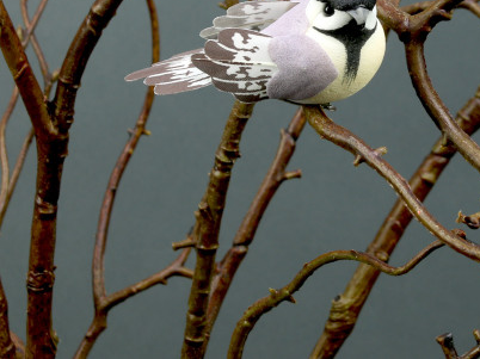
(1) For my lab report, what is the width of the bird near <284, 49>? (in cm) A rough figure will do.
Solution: I'd say 4 cm.
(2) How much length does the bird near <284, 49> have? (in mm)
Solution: I'd guess 100 mm.
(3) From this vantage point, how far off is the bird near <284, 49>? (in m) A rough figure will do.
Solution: About 0.49 m from the camera.
